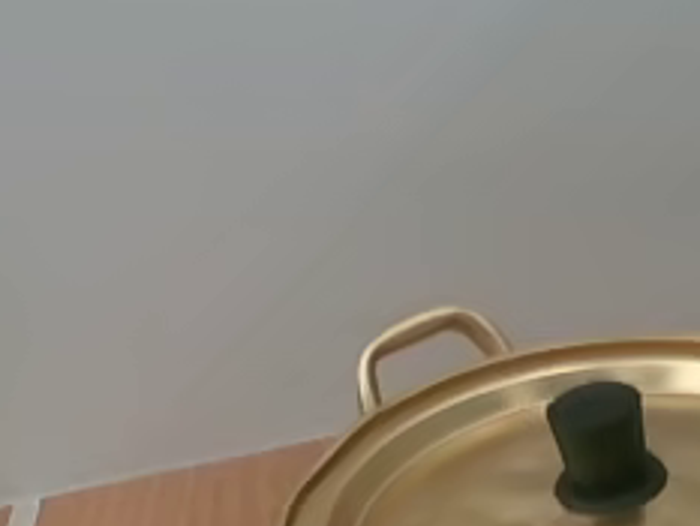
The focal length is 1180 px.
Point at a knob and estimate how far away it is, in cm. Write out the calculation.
Pixel: (614, 473)
Edge pixels: (599, 381), (614, 513)
Apparent span = √((614 − 599)² + (513 − 381)²) = 133 px
Actual span ≈ 3.2 cm
Distance = focal length × actual span / apparent span = 1180 × 3.2 / 133 = 28.4 cm
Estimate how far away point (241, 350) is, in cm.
48.8
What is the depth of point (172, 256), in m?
0.469
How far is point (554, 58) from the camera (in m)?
0.447
